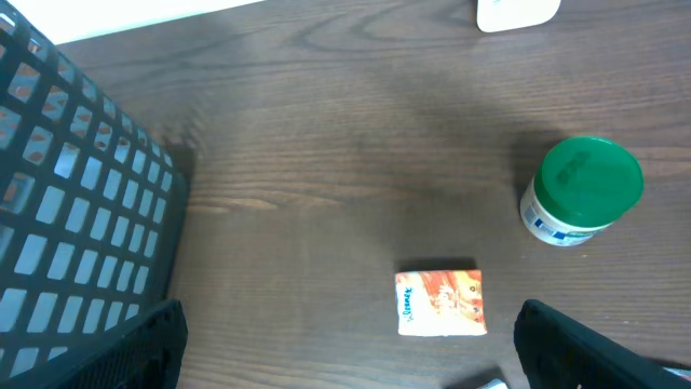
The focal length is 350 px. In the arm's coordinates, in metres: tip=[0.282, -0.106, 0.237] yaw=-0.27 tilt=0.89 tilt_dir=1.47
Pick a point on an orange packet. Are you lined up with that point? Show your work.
Orange packet: pixel (437, 295)
Going straight down, the gripper lands at: (401, 340)
Gap right in the picture ≈ 0.034 m
Gap up in the picture ≈ 0.034 m
Picture right, in the arm's axes = (cos(yaw), sin(yaw)) = (cos(-0.27), sin(-0.27)) = (0.964, -0.267)
Picture up, in the arm's axes = (-sin(yaw), cos(yaw)) = (0.267, 0.964)
Move = gap right · picture right + gap up · picture up = 0.034 · (0.964, -0.267) + 0.034 · (0.267, 0.964) = (0.042, 0.024) m
Target = tip + move = (0.282, -0.106) + (0.042, 0.024) = (0.324, -0.082) m
Length of the move = √(0.042² + 0.024²) = 0.048 m
Lined up (within 0.02 m)? 0.048 ≥ 0.02, so no
